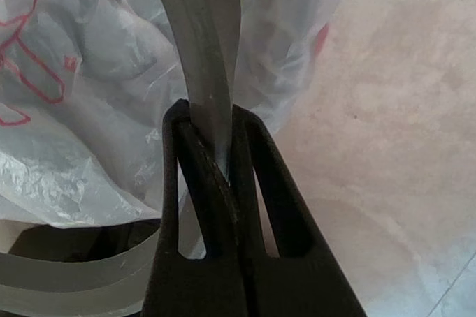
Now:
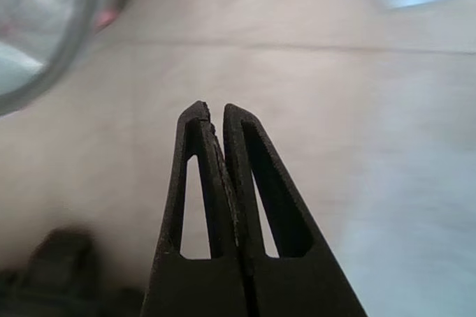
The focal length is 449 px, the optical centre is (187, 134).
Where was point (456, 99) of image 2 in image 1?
out of view
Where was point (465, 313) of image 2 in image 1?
out of view
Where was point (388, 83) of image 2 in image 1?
out of view
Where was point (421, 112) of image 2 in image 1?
out of view
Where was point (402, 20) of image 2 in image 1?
out of view
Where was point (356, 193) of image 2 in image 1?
out of view
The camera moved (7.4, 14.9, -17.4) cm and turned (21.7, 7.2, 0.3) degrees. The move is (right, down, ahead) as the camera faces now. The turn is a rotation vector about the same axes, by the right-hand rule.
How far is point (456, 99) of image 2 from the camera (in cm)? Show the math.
In image 1: out of view, so can't triangulate
Estimated depth ~ 56.5 cm
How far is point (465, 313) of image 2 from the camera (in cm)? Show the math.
In image 1: out of view, so can't triangulate
Estimated depth ~ 65.4 cm
